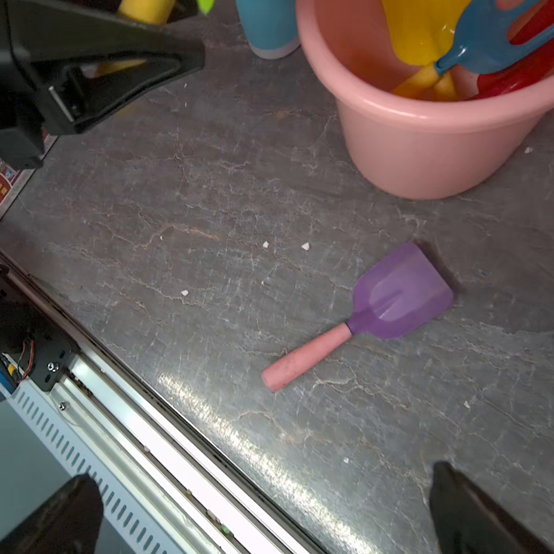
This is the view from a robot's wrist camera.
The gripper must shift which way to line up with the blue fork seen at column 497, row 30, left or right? right
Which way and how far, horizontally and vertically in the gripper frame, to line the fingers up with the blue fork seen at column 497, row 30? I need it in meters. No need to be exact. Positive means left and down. -0.19, -0.14
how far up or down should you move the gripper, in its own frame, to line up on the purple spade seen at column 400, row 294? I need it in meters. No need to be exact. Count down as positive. 0.08
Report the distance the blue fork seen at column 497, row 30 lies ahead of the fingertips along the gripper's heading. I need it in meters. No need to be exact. 0.28
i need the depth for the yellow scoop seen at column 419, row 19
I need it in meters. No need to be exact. 0.33
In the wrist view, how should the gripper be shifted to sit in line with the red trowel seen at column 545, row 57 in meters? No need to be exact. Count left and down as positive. -0.21, -0.12
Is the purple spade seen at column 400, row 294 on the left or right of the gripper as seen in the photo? right
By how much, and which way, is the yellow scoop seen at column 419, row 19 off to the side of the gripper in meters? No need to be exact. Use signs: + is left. -0.14
